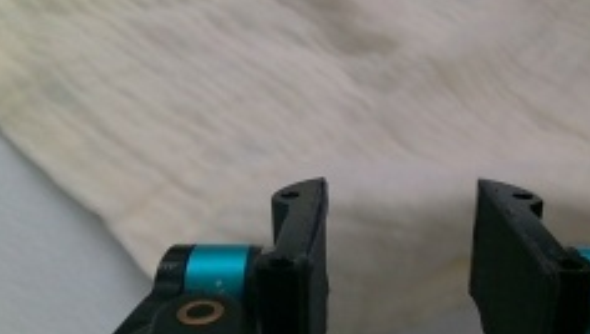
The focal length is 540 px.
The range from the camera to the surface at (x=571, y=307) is 0.069 meters.
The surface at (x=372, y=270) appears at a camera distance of 0.151 meters.
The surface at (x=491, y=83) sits 0.230 meters from the camera.
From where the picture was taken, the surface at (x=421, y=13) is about 0.262 meters away.
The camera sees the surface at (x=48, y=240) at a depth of 0.171 meters.
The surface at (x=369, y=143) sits 0.203 meters from the camera.
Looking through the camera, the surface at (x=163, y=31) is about 0.242 meters away.
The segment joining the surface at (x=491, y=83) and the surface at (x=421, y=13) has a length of 0.055 meters.
